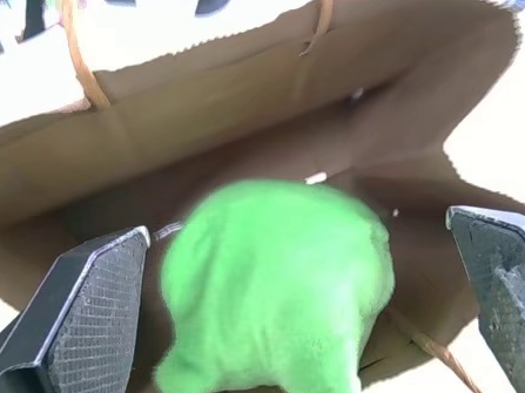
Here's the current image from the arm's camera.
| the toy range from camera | 15.0 cm. |
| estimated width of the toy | 7.9 cm. |
